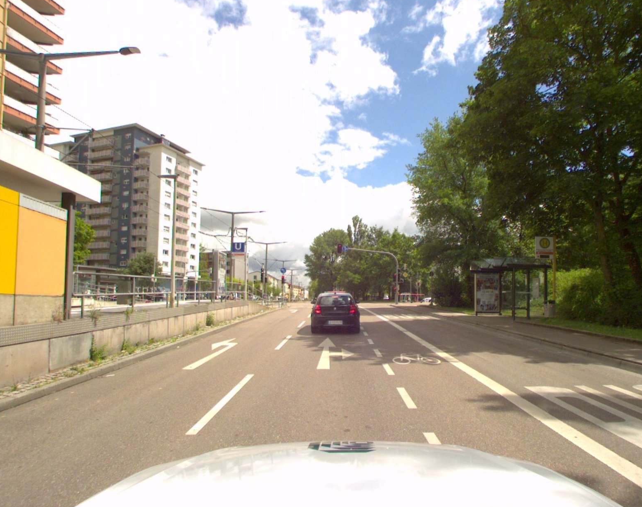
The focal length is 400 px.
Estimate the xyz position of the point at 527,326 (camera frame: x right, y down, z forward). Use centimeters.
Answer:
(727, 255, 1362)

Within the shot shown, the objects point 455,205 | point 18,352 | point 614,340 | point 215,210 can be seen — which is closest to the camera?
point 18,352

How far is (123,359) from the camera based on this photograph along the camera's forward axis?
817cm

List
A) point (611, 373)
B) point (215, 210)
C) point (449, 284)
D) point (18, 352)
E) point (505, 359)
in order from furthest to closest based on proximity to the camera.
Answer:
point (215, 210), point (449, 284), point (505, 359), point (611, 373), point (18, 352)

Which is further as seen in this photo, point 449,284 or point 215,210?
point 215,210

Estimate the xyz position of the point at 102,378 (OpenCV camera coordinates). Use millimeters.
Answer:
(-3836, 2186, 7029)

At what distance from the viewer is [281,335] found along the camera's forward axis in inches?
517

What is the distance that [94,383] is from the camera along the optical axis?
6573mm

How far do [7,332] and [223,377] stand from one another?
3210mm

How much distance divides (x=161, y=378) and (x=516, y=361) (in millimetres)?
6911

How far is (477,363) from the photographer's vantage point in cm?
781

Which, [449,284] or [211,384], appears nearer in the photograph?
[211,384]

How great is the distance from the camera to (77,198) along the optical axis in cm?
801

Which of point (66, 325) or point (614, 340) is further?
point (614, 340)

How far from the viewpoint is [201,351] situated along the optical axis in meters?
10.0

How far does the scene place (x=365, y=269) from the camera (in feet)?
255

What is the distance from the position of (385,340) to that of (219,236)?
33.0 m

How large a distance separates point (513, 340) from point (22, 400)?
1134cm

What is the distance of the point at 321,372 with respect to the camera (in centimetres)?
720

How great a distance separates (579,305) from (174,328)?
16.4 m

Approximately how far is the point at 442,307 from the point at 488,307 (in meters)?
7.08

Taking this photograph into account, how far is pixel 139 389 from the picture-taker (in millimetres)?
6114

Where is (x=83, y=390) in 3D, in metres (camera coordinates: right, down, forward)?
(-3.62, 2.09, 6.08)
